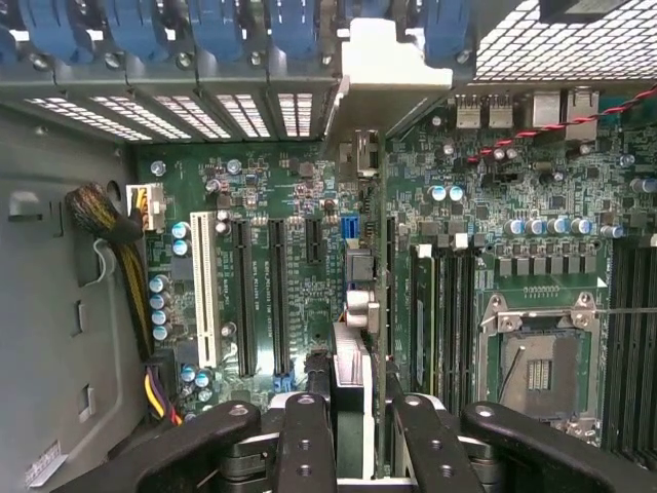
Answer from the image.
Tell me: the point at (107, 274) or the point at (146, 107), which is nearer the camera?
point at (146, 107)

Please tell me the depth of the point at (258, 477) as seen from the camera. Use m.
0.096

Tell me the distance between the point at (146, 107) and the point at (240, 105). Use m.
0.033

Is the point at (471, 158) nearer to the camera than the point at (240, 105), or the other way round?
point at (240, 105)

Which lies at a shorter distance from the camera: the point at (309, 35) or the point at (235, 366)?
point at (309, 35)

